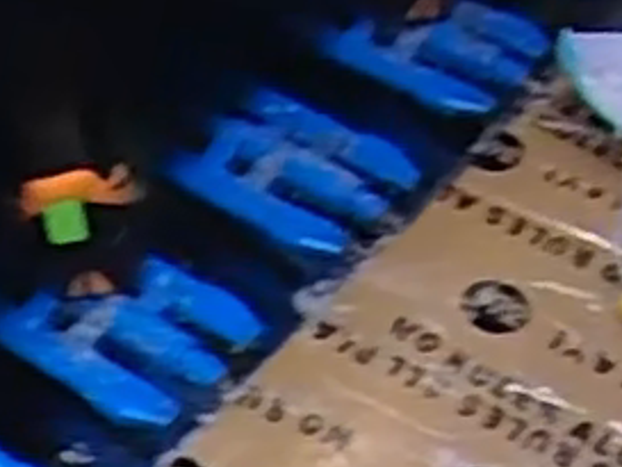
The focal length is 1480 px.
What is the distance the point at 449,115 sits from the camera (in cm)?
90.8

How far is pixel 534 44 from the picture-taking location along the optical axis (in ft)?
3.107

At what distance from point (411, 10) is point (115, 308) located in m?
0.286

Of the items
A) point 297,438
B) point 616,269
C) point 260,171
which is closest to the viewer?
point 297,438

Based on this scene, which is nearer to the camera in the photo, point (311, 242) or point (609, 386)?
point (609, 386)

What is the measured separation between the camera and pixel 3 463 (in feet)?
2.371

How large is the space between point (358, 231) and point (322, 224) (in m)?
0.021

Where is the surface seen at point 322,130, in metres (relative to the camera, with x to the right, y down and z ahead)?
(0.007, -0.060, 0.875)

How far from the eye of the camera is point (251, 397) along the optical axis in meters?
0.691

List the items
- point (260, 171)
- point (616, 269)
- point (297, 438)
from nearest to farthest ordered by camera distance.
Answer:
point (297, 438) → point (616, 269) → point (260, 171)

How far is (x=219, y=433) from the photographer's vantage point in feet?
2.226

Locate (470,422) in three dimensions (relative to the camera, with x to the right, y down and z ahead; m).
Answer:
(0.074, 0.088, 0.685)

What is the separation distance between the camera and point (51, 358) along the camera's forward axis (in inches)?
30.20

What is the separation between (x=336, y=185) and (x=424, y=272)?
0.372 ft

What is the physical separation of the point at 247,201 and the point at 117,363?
5.41 inches

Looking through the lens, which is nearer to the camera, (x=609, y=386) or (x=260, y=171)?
(x=609, y=386)

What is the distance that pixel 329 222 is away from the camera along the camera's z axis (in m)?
0.822

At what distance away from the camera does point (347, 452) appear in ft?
2.219

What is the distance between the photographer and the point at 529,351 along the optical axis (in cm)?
71.3

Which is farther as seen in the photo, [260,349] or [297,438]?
[260,349]

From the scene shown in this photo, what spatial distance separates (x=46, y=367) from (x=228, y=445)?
13.4 centimetres

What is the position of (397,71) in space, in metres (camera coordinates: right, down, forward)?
(0.054, -0.101, 0.933)

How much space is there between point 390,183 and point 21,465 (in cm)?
27.1
